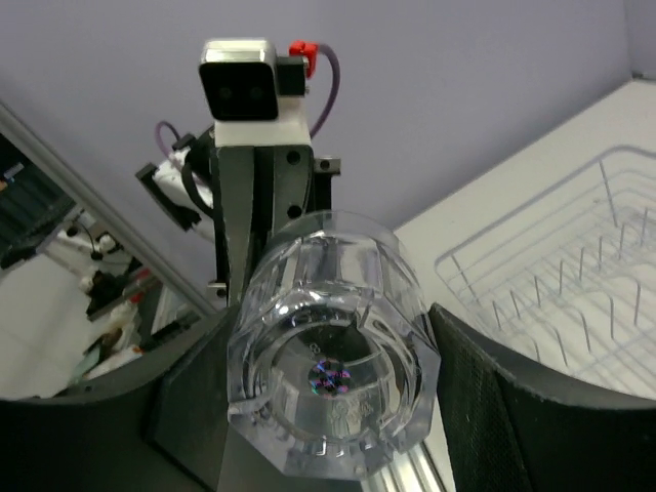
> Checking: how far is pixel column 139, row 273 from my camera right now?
about 1531 mm
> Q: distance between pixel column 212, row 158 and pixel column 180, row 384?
about 174 mm
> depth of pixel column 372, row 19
about 675 mm
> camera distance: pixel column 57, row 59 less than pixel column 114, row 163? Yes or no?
yes
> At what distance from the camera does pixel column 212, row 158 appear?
about 238 mm
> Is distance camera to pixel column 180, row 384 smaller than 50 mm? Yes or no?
no
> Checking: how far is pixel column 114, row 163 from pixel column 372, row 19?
about 506 mm
